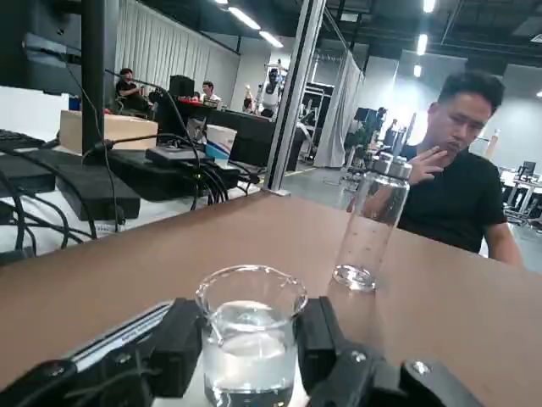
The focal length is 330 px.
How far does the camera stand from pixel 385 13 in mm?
6142

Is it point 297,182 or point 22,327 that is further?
point 297,182

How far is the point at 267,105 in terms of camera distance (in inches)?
240.47

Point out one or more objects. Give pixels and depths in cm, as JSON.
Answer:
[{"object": "black shirt", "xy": [461, 186], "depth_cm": 111.6}]

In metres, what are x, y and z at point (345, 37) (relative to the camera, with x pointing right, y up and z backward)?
(1.398, 3.273, -6.296)

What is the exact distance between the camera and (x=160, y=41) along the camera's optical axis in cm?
617.3

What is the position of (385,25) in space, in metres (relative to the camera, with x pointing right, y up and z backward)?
(2.136, 3.451, -6.191)

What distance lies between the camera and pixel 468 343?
0.351 meters

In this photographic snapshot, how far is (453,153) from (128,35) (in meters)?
6.619

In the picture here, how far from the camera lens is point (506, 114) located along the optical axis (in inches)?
247.79

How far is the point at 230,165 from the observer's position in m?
0.794

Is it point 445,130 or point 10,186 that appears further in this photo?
point 445,130

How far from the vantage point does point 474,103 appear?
3.119ft

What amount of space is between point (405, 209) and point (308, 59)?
25.88 inches

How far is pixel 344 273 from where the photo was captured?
0.426m

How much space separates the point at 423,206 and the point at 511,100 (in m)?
6.845

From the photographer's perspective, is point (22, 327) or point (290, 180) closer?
point (22, 327)

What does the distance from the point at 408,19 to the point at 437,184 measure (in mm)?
6372
